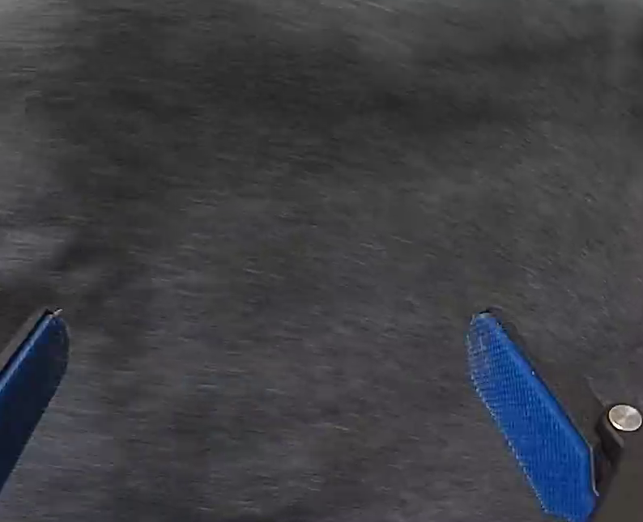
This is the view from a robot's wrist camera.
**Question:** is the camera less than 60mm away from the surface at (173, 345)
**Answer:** No

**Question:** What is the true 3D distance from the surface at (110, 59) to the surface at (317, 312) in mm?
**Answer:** 99

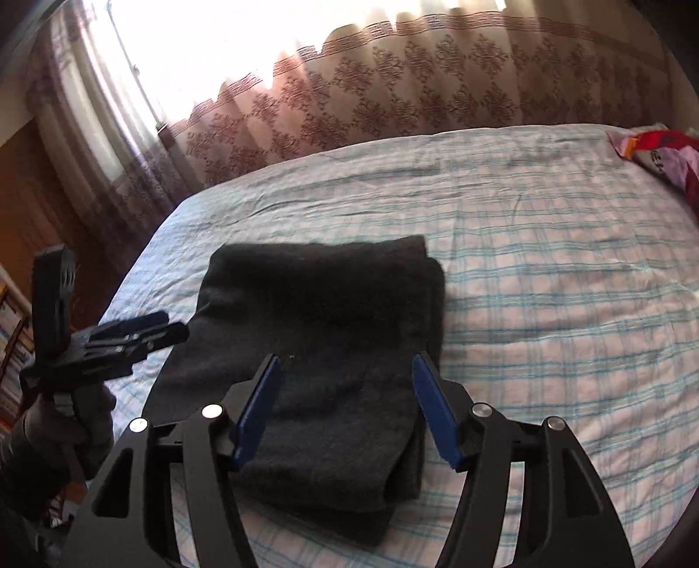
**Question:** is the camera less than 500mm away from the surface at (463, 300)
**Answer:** Yes

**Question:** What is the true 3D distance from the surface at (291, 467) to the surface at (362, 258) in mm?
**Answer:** 161

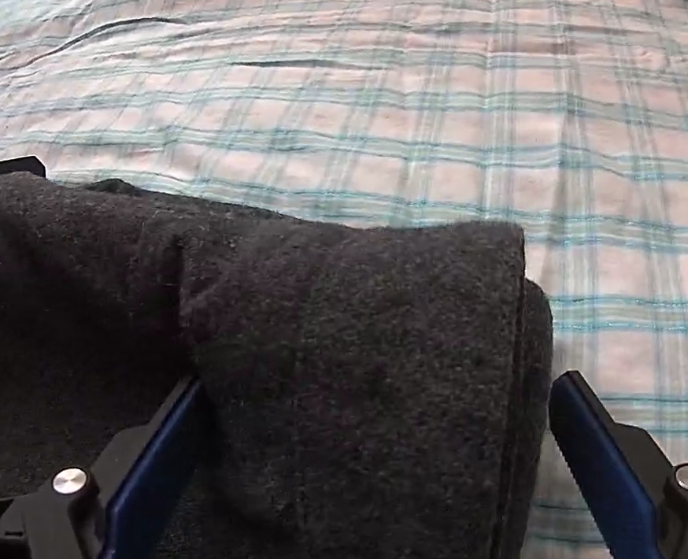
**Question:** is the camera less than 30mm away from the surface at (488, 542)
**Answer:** No

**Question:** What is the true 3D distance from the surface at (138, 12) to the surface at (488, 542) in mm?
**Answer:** 431

